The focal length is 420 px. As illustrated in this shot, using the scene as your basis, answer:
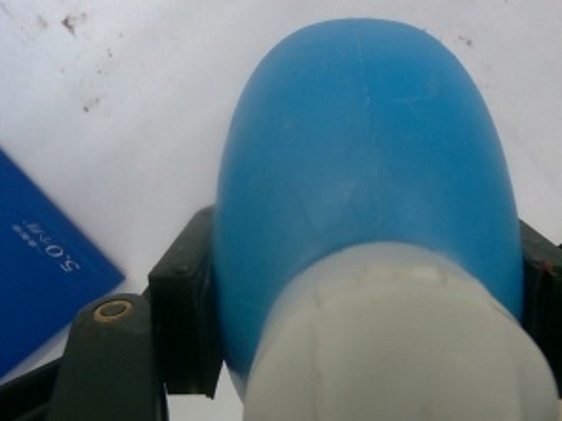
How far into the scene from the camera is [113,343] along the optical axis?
65 millimetres

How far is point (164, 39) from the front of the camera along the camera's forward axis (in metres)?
0.204

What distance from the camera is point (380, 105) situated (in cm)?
7.8

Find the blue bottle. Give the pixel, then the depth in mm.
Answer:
(364, 166), 73 mm

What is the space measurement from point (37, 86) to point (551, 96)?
0.260 metres

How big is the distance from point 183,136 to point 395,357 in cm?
18.6

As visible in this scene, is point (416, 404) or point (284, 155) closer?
point (416, 404)

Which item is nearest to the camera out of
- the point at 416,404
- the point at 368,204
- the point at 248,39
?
the point at 416,404

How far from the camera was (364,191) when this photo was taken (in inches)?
2.83

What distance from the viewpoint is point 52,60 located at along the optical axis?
210mm

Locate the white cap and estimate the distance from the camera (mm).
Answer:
[393,347], 50 mm

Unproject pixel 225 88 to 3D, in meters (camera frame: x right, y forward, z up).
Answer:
(-0.027, 0.208, 0.061)

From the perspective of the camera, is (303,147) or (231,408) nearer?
(303,147)

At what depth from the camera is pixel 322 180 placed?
0.242 feet

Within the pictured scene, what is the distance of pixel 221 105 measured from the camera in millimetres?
210

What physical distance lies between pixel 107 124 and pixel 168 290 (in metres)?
0.165

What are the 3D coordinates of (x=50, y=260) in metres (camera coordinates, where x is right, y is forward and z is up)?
(-0.110, 0.207, -0.024)

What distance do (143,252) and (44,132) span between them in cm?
7.9

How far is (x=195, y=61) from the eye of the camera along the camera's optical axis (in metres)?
0.206
